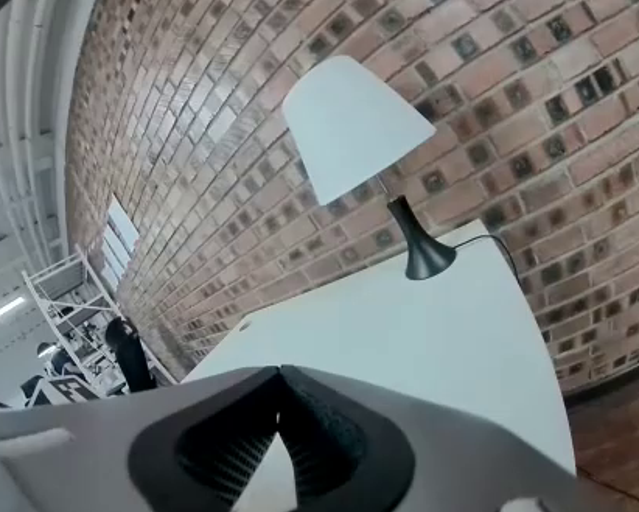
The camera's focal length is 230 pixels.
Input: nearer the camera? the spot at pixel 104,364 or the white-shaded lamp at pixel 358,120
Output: the white-shaded lamp at pixel 358,120
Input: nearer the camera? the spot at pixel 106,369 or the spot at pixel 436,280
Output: the spot at pixel 436,280
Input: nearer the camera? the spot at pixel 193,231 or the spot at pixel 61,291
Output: the spot at pixel 193,231
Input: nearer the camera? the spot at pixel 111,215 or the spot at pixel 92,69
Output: the spot at pixel 92,69
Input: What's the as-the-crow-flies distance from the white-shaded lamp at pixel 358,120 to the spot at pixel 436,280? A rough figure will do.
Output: 264 mm
